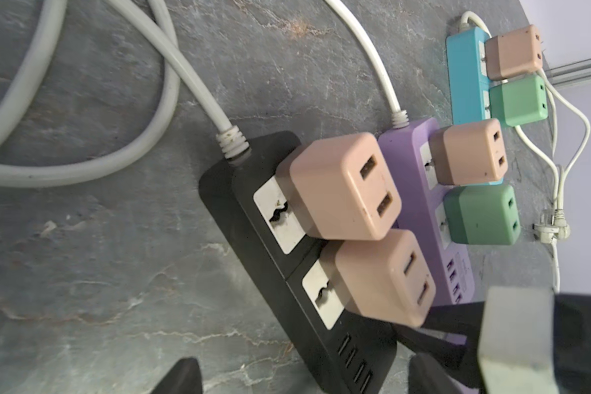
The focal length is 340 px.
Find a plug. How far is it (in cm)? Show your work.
Pixel: (470, 145)
Edge pixels: (463, 124), (473, 183)
Apparent size = √((473 − 463)² + (183 − 124)²) = 60 px
True size ≈ 4.2 cm
Depth = focal length × true size ÷ apparent size = 340 × 4.2 ÷ 60 = 23.8 cm
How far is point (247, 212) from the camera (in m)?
0.153
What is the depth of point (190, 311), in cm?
16.3
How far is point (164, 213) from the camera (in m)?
0.157
